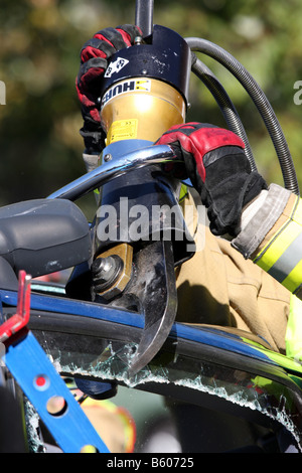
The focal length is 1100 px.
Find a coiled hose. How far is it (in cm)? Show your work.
Location: (258, 102)
Edges: (205, 39), (298, 194)
Size in the image = √((298 − 205)² + (194 − 39)²) = 181 px
Real size ≈ 33.5 cm
Distance = focal length × real size ÷ size in the image = 1100 × 33.5 ÷ 181 = 203.6 cm
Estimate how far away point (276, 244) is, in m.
1.581
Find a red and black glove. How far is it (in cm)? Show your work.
Location: (94, 77)
Edges: (87, 151), (110, 28)
Size in the image = √((110 − 87)² + (151 − 28)²) = 125 px
Real size ≈ 21.6 cm
Distance = focal length × real size ÷ size in the image = 1100 × 21.6 ÷ 125 = 190.1 cm
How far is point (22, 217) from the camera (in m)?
1.460
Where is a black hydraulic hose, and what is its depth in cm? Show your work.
Location: (223, 104)
Edges: (192, 52), (256, 169)
Size in the image = √((256 − 192)² + (169 − 52)²) = 133 px
Real size ≈ 25.4 cm
Distance = focal length × real size ÷ size in the image = 1100 × 25.4 ÷ 133 = 210.1 cm
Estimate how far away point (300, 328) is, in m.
1.798
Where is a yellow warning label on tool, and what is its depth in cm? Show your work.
Location: (123, 130)
Edges: (107, 136), (137, 125)
Size in the image = √((137 − 107)² + (136 − 125)²) = 32 px
Real size ≈ 5.1 cm
Distance = focal length × real size ÷ size in the image = 1100 × 5.1 ÷ 32 = 175.3 cm
